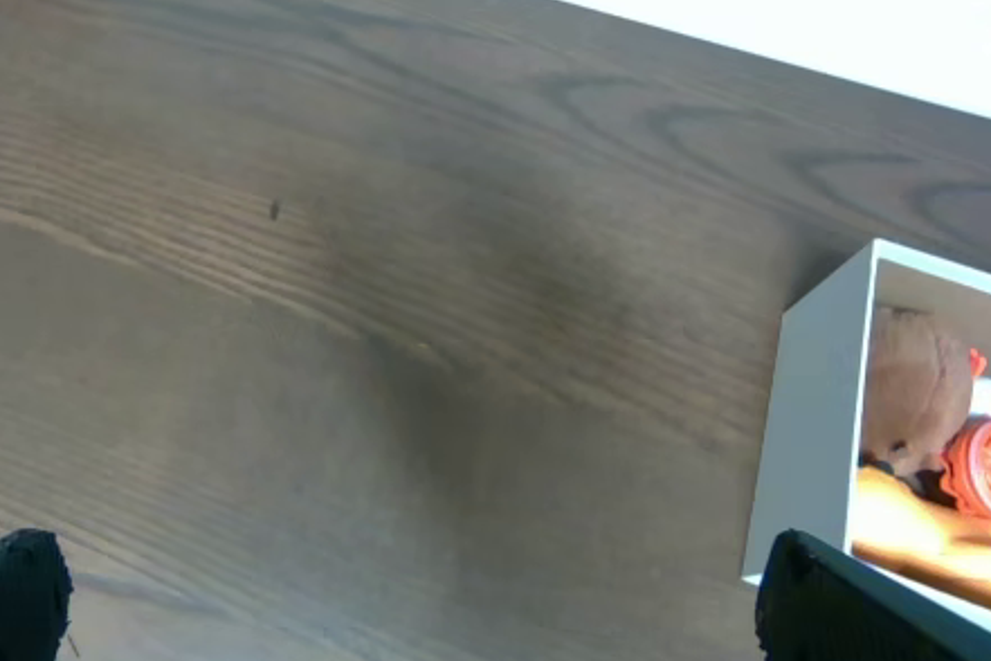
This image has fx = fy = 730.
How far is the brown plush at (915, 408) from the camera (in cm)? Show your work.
Physical size ≈ 9.2 cm
Endpoints: (908, 478), (927, 312)
Size in the image = √((927 − 908)² + (478 − 312)²) = 167 px
Distance from the camera = focal length × physical size ÷ size in the image = 730 × 9.2 ÷ 167 = 40.2 cm
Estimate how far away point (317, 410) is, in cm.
45.7
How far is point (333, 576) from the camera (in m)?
0.417
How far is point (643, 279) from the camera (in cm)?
50.5
